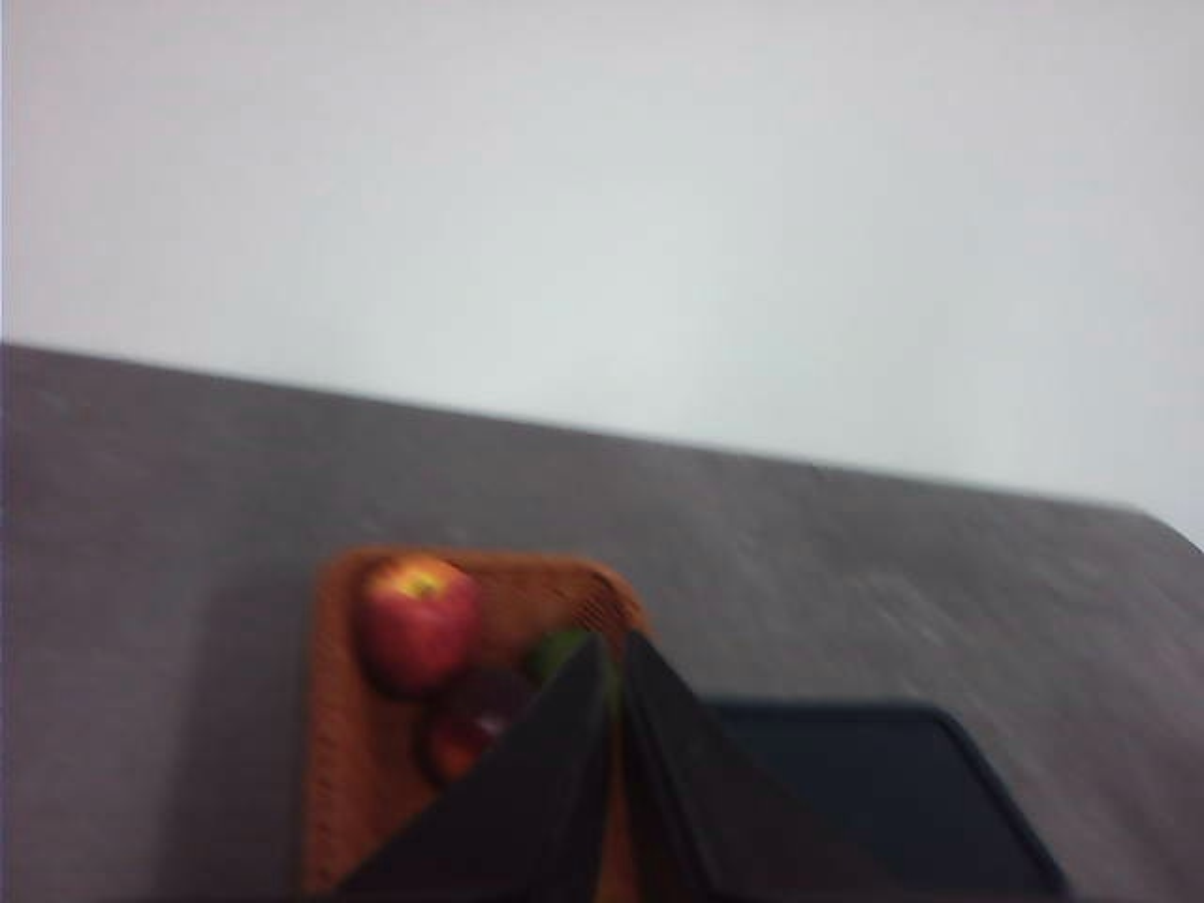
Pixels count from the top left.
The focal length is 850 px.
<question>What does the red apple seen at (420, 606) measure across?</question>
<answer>Around 6.7 cm.</answer>
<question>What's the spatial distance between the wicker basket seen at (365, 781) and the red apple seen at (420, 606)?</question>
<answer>Around 9.0 cm.</answer>
